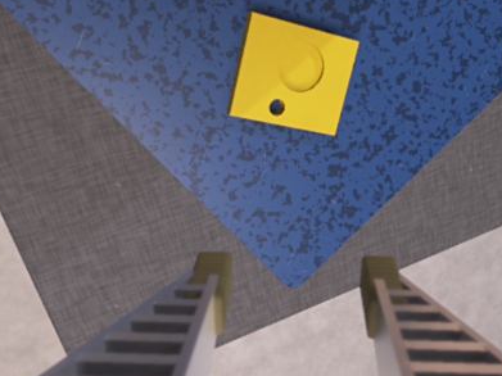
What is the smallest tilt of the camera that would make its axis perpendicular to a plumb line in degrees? 65
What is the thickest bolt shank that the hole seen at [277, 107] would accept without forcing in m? 0.01
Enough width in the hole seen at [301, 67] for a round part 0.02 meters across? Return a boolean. true
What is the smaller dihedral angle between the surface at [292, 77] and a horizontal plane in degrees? 1
